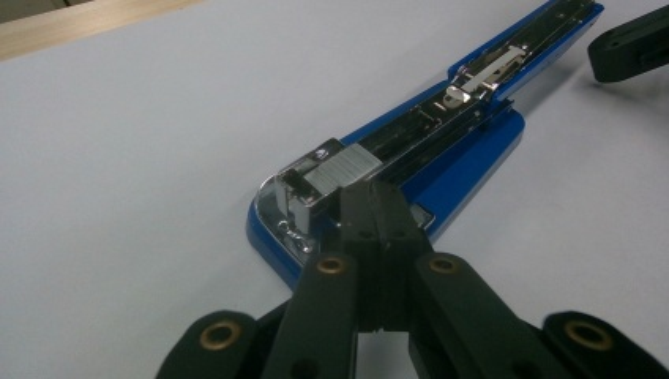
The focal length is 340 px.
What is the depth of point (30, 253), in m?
0.121
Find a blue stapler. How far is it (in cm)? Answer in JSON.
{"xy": [431, 149], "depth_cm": 12.7}
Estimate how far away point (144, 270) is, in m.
0.120
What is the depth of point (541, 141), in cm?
16.9
